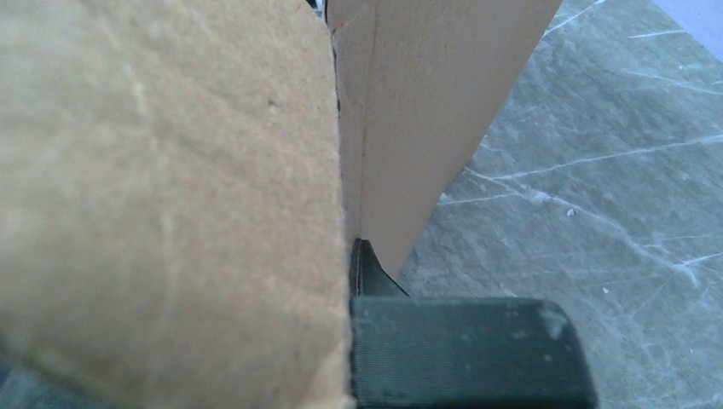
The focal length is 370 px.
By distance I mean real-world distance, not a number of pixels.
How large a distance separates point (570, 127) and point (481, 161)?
106 millimetres

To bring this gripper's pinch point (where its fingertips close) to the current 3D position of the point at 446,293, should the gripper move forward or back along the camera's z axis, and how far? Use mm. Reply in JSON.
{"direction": "forward", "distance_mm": 188}

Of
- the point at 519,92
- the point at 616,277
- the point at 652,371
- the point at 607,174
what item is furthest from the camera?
the point at 519,92

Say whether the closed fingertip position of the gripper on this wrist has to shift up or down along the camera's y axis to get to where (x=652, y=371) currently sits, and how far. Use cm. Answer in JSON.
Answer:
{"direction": "down", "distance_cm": 12.0}

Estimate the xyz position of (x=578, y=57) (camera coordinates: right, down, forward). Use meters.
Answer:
(0.246, -0.170, 0.429)

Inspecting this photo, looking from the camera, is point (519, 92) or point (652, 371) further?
point (519, 92)

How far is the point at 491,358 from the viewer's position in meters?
0.03

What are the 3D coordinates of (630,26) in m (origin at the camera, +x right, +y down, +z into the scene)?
(0.317, -0.212, 0.441)

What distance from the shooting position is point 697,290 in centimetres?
32.2

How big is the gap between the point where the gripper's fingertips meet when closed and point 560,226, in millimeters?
280

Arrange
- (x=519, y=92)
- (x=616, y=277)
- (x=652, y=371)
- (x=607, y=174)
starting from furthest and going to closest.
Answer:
(x=519, y=92) → (x=607, y=174) → (x=616, y=277) → (x=652, y=371)

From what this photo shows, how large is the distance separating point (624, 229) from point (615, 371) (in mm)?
129

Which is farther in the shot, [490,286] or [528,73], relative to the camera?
[528,73]

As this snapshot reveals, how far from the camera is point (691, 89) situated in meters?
0.40

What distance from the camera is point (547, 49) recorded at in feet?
1.44

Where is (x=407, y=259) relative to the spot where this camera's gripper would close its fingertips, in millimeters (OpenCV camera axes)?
(43, 35, 203)

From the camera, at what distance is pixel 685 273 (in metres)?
0.33

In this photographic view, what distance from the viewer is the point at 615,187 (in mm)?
364

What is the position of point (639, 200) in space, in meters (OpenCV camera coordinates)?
(0.265, -0.002, 0.357)

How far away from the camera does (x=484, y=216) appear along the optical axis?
364 millimetres

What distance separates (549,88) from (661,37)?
15.6 centimetres

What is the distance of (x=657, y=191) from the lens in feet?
1.18

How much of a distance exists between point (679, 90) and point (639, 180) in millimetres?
128

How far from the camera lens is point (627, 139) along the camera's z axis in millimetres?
384

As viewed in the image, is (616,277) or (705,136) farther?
(705,136)

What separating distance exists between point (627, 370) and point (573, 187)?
0.17m

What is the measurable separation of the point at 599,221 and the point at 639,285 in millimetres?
65
